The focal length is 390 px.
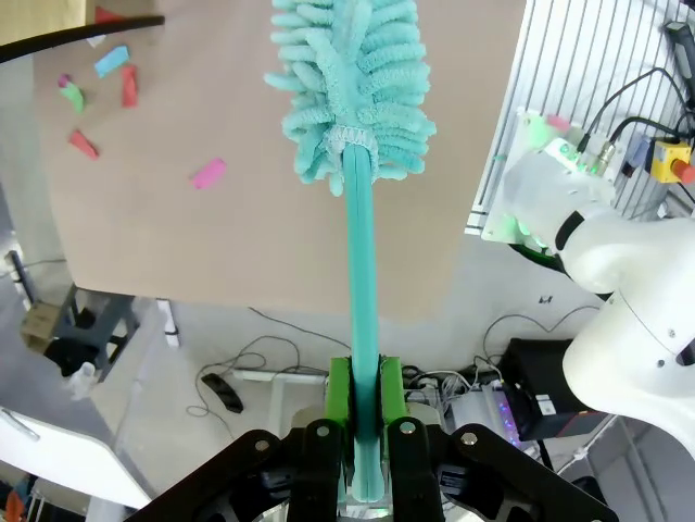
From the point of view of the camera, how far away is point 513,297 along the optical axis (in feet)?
5.734

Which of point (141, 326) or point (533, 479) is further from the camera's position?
point (141, 326)

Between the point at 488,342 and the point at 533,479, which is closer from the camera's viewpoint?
the point at 533,479

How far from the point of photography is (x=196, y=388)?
7.019 ft

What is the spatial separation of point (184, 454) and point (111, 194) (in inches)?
114.82

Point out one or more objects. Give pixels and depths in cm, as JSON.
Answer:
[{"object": "duster handle", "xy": [364, 283], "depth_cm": 13.4}]

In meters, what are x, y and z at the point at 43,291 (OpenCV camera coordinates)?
(-1.705, 0.129, 1.692)

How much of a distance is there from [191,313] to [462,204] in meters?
1.609

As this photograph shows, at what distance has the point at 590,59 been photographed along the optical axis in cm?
49.5

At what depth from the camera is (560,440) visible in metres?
2.740

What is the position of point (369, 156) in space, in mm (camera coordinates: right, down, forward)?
(6, -40, 136)

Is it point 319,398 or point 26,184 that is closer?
point 26,184

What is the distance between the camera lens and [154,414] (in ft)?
7.653

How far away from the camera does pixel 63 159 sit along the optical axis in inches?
16.45

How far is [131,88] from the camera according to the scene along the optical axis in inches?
14.88

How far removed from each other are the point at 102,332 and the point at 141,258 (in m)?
1.224

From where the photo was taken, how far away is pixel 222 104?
404mm

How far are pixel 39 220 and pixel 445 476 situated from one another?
2.047 meters
